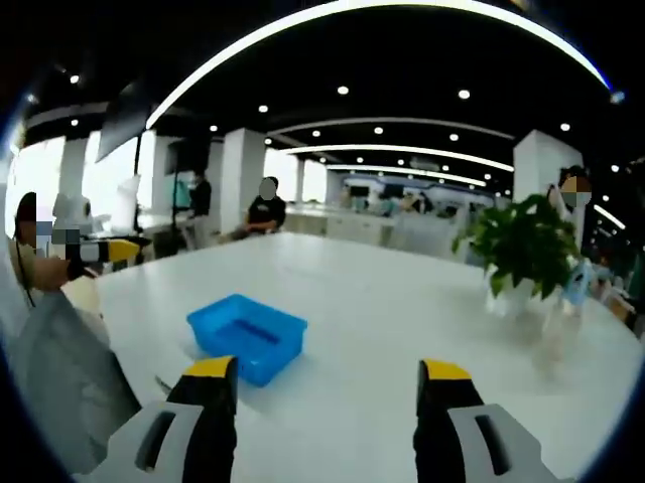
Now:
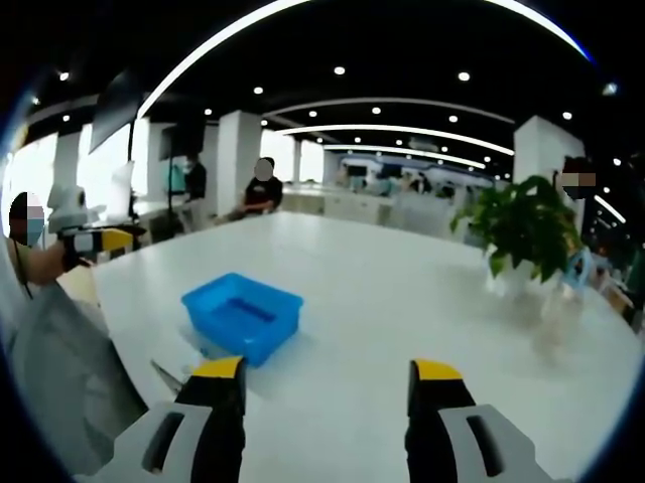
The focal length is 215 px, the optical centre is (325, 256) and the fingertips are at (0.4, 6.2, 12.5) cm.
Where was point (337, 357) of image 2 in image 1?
[339, 378]
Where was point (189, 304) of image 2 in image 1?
[195, 323]
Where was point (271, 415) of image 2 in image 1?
[273, 433]
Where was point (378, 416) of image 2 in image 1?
[381, 432]
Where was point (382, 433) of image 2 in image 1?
[385, 448]
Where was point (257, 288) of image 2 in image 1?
[261, 310]
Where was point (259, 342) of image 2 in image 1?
[264, 364]
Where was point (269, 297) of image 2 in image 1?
[273, 319]
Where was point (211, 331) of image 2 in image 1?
[215, 351]
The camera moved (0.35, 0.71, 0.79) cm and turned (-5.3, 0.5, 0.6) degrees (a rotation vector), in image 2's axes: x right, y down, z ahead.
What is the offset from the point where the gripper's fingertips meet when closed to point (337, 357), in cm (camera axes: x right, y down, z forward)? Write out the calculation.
In image 1: (339, 378)
Lens distortion: too large to triangulate
Estimated depth ≈ 27.5 cm
Right of the camera ≈ 1.6 cm
Down from the camera ≈ 14.1 cm
Offset = (right, down, depth) − fingertips = (1.6, 14.1, 27.5) − (0.4, 6.2, 12.5) = (1.2, 7.9, 15.0) cm
Between the fingers? no
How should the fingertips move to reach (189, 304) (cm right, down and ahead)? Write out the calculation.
In image 1: (195, 323)
Lens distortion: too large to triangulate
Estimated depth ≈ 27.0 cm
Right of the camera ≈ -20.3 cm
Down from the camera ≈ 7.2 cm
Offset = (right, down, depth) − fingertips = (-20.3, 7.2, 27.0) − (0.4, 6.2, 12.5) = (-20.7, 1.0, 14.5) cm
Between the fingers? no
